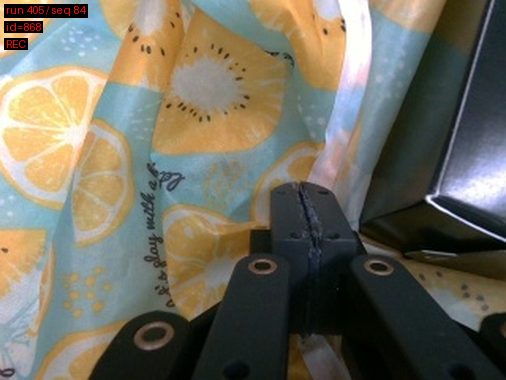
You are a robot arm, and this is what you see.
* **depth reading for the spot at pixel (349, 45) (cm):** 11.7
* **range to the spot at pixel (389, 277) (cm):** 6.5
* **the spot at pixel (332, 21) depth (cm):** 12.0
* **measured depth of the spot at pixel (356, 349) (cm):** 7.1
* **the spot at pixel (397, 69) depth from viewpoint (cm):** 11.2
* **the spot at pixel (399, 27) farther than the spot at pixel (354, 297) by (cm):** 4.4
